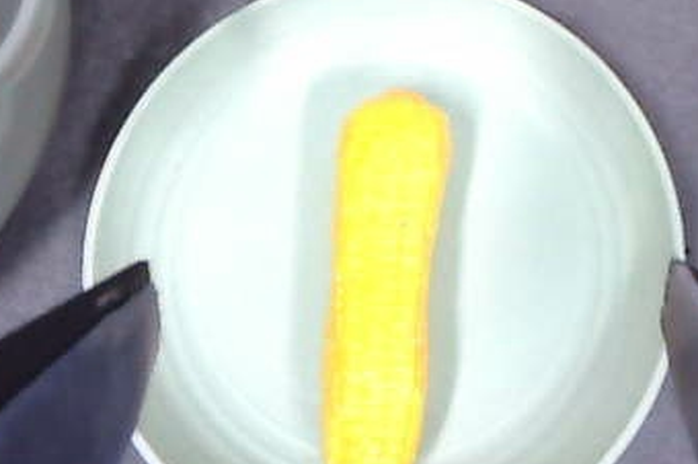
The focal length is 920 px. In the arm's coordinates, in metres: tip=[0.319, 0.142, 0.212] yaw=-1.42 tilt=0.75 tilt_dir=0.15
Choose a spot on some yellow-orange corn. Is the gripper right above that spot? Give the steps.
Yellow-orange corn: pixel (386, 296)
Going straight down, the gripper lands at: (403, 385)
Gap right in the picture ~ -0.006 m
Gap up in the picture ~ 0.026 m
Picture right, in the arm's axes = (cos(yaw), sin(yaw)) = (cos(-1.42), sin(-1.42)) = (0.150, -0.989)
Picture up, in the arm's axes = (-sin(yaw), cos(yaw)) = (0.989, 0.150)
Move = gap right * picture right + gap up * picture up = -0.006 * (0.150, -0.989) + 0.026 * (0.989, 0.150) = (0.025, 0.010) m
Target = tip + move = (0.319, 0.142) + (0.025, 0.010) = (0.344, 0.152) m
Length of the move = sqrt(0.025**2 + 0.010**2) = 0.027 m
Lined up (within 0.02 m)? 0.027 >= 0.02, so no
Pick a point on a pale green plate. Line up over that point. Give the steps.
Pale green plate: pixel (202, 140)
Going straight down, the gripper lands at: (403, 385)
Gap right in the picture ~ -0.075 m
Gap up in the picture ~ 0.086 m
Picture right, in the arm's axes = (cos(yaw), sin(yaw)) = (cos(-1.42), sin(-1.42)) = (0.150, -0.989)
Picture up, in the arm's axes = (-sin(yaw), cos(yaw)) = (0.989, 0.150)
Move = gap right * picture right + gap up * picture up = -0.075 * (0.150, -0.989) + 0.086 * (0.989, 0.150) = (0.074, 0.087) m
Target = tip + move = (0.319, 0.142) + (0.074, 0.087) = (0.393, 0.229) m
Length of the move = sqrt(0.074**2 + 0.087**2) = 0.114 m
Lined up before the move (within 0.02 m)? 0.114 >= 0.02, so no
